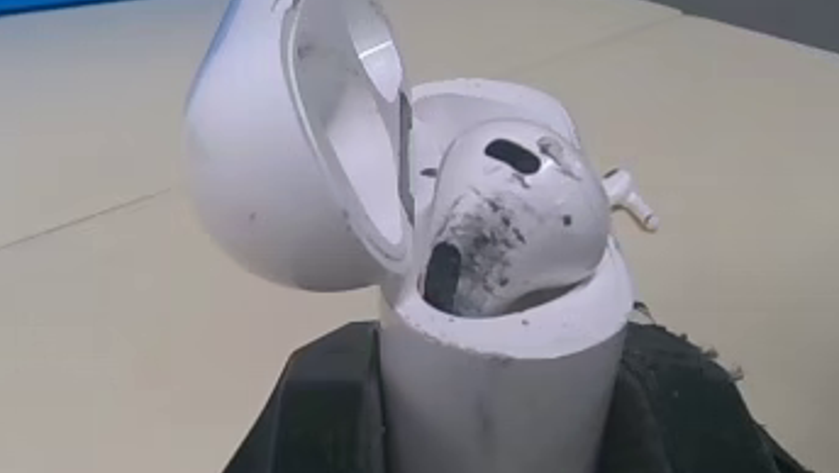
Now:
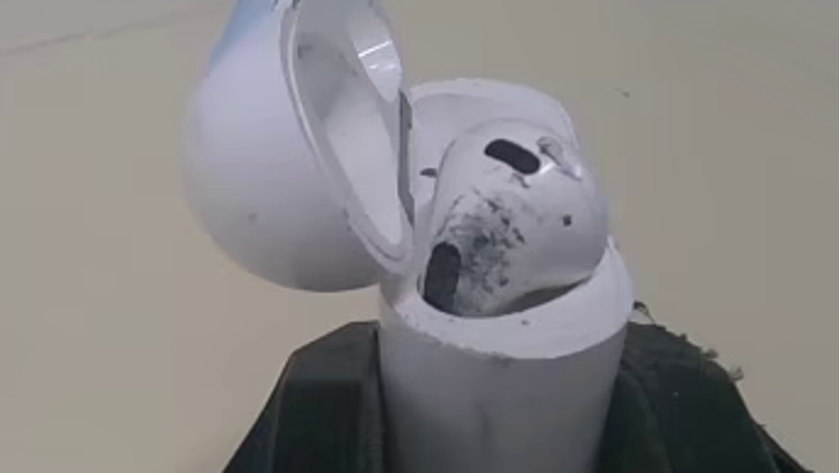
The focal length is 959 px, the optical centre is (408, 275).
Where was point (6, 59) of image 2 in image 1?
out of view
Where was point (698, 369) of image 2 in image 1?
on the gripper
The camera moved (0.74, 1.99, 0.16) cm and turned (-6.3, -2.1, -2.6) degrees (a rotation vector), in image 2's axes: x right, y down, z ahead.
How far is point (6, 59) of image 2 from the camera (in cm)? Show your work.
Same point in image 1: out of view, so can't triangulate
Depth ≈ 30.8 cm
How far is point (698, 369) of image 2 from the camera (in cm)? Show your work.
Same point in image 1: it moves with the camera, so can't triangulate
Depth ≈ 7.6 cm
